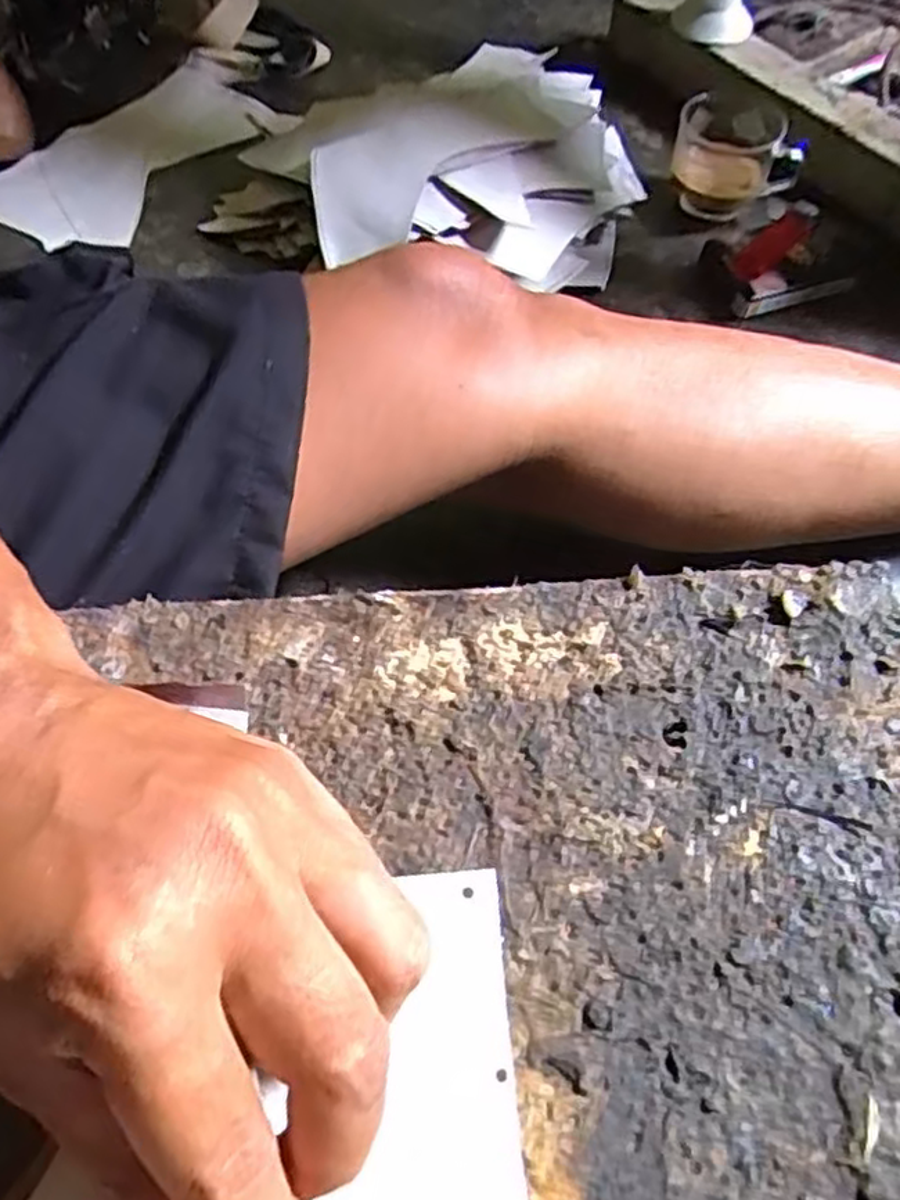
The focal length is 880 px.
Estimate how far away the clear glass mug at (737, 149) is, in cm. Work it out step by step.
Edges: (671, 156), (805, 156)
Actual size ≈ 10.0 cm
Size in pixels = 805 - 671 = 134 px
Depth = focal length * actual size / size in pixels = 880 * 10.0 / 134 = 65.7 cm
